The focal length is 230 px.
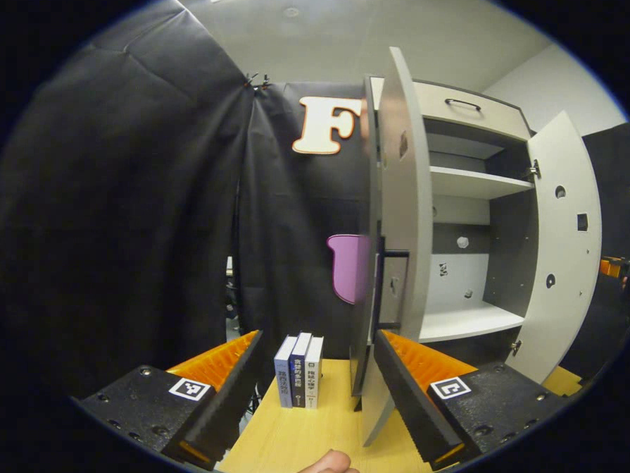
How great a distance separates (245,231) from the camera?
2.523 feet

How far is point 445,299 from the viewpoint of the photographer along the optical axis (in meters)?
0.663

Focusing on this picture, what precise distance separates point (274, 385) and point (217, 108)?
1.076 m

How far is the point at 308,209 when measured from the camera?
2.612 feet

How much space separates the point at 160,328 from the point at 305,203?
652 millimetres

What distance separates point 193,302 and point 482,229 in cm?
100.8

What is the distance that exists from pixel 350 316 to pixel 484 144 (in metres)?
0.850

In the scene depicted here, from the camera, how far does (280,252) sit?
31.66 inches

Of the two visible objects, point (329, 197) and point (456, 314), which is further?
point (329, 197)

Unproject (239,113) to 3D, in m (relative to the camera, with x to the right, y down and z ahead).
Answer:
(-0.286, -0.524, 0.694)

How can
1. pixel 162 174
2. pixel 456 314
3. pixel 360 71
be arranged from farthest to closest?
1. pixel 360 71
2. pixel 456 314
3. pixel 162 174

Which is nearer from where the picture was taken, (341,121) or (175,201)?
(175,201)

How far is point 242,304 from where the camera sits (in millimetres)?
770

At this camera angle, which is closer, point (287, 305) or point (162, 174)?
point (162, 174)

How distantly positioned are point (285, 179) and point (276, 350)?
76.3 centimetres

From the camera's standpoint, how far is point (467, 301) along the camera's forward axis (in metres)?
0.651

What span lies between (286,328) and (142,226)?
67.6 cm

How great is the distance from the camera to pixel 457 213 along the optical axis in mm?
664

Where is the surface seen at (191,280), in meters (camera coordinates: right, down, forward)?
(-0.367, 0.147, 0.588)

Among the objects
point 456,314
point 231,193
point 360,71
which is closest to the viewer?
point 456,314

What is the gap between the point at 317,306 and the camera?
0.822 meters

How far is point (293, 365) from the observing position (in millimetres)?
493

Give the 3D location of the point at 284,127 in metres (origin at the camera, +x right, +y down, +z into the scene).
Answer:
(-0.123, -0.479, 0.780)
